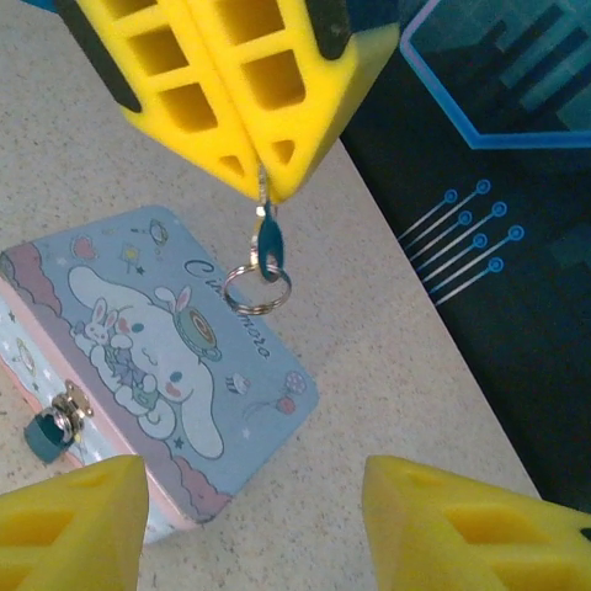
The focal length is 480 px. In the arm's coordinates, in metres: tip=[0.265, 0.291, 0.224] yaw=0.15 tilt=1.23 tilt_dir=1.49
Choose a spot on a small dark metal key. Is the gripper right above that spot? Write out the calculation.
Small dark metal key: pixel (270, 238)
Spot straight below the gripper: below the picture
Gap right in the picture: about -0.009 m
Gap up in the picture: about 0.044 m
Picture right, in the arm's axes = (cos(yaw), sin(yaw)) = (cos(0.15), sin(0.15)) = (0.989, 0.149)
Picture up, in the arm's axes = (-sin(yaw), cos(yaw)) = (-0.149, 0.989)
Move = gap right * picture right + gap up * picture up = -0.009 * (0.989, 0.149) + 0.044 * (-0.149, 0.989) = (-0.015, 0.042) m
Target = tip + move = (0.265, 0.291) + (-0.015, 0.042) = (0.250, 0.333) m
Length of the move = sqrt((-0.015)^2 + 0.042^2) = 0.045 m
Lined up (within 0.02 m)? 0.045 >= 0.02, so no
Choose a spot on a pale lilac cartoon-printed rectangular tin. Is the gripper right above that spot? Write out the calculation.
Pale lilac cartoon-printed rectangular tin: pixel (161, 357)
Spot straight below the gripper: below the picture
Gap right in the picture: about 0.028 m
Gap up in the picture: about 0.114 m
Picture right, in the arm's axes = (cos(yaw), sin(yaw)) = (cos(0.15), sin(0.15)) = (0.989, 0.149)
Picture up, in the arm's axes = (-sin(yaw), cos(yaw)) = (-0.149, 0.989)
Move = gap right * picture right + gap up * picture up = 0.028 * (0.989, 0.149) + 0.114 * (-0.149, 0.989) = (0.011, 0.117) m
Target = tip + move = (0.265, 0.291) + (0.011, 0.117) = (0.276, 0.408) m
Length of the move = sqrt(0.011^2 + 0.117^2) = 0.118 m
Lined up (within 0.02 m)? 0.118 >= 0.02, so no
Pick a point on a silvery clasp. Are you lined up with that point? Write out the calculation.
Silvery clasp: pixel (72, 410)
Spot straight below the gripper: below the picture
Gap right in the picture: about -0.008 m
Gap up in the picture: about 0.084 m
Picture right, in the arm's axes = (cos(yaw), sin(yaw)) = (cos(0.15), sin(0.15)) = (0.989, 0.149)
Picture up, in the arm's axes = (-sin(yaw), cos(yaw)) = (-0.149, 0.989)
Move = gap right * picture right + gap up * picture up = -0.008 * (0.989, 0.149) + 0.084 * (-0.149, 0.989) = (-0.020, 0.082) m
Target = tip + move = (0.265, 0.291) + (-0.020, 0.082) = (0.245, 0.373) m
Length of the move = sqrt((-0.020)^2 + 0.082^2) = 0.084 m
Lined up (within 0.02 m)? 0.084 >= 0.02, so no
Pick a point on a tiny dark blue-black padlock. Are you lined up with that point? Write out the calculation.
Tiny dark blue-black padlock: pixel (44, 436)
Spot straight below the gripper: below the picture
Gap right in the picture: about -0.014 m
Gap up in the picture: about 0.078 m
Picture right, in the arm's axes = (cos(yaw), sin(yaw)) = (cos(0.15), sin(0.15)) = (0.989, 0.149)
Picture up, in the arm's axes = (-sin(yaw), cos(yaw)) = (-0.149, 0.989)
Move = gap right * picture right + gap up * picture up = -0.014 * (0.989, 0.149) + 0.078 * (-0.149, 0.989) = (-0.025, 0.075) m
Target = tip + move = (0.265, 0.291) + (-0.025, 0.075) = (0.240, 0.366) m
Length of the move = sqrt((-0.025)^2 + 0.075^2) = 0.079 m
Lined up (within 0.02 m)? 0.079 >= 0.02, so no
